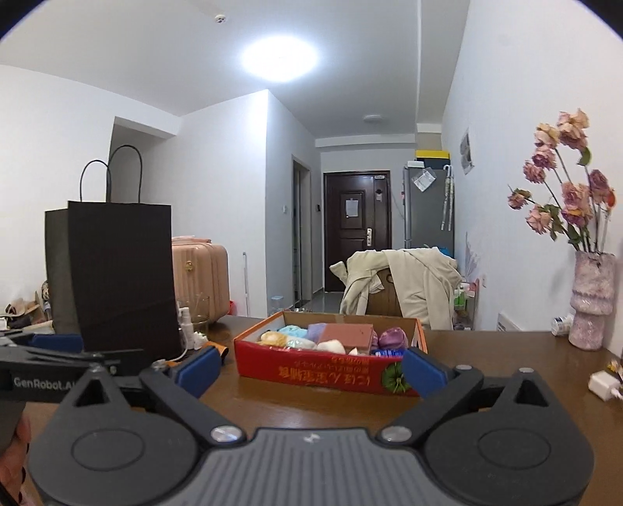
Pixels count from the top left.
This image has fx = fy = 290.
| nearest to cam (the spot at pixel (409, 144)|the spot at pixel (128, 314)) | The spot at pixel (128, 314). |
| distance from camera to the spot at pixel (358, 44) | 187 cm. |
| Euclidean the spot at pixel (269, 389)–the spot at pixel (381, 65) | 298 cm. |
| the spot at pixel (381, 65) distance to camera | 221 cm. |
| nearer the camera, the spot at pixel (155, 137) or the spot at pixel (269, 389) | The spot at pixel (269, 389). |
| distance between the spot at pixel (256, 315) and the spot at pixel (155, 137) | 284 cm. |
